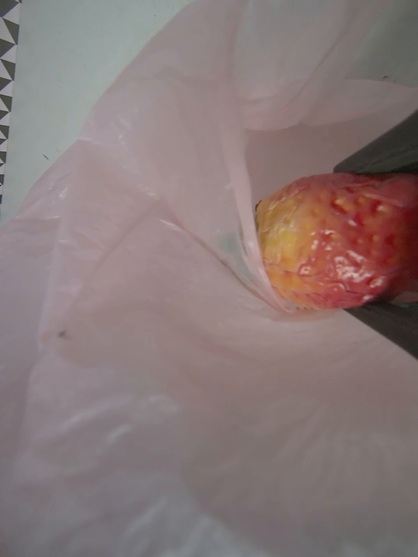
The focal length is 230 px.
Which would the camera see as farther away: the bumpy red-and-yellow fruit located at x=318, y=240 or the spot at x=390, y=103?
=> spot at x=390, y=103
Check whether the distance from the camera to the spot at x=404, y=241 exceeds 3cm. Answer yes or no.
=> Yes
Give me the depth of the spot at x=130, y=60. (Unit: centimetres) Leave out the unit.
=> 19.7
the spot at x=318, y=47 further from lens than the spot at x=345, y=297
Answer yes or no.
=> Yes
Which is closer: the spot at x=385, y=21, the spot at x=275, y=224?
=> spot at x=275, y=224
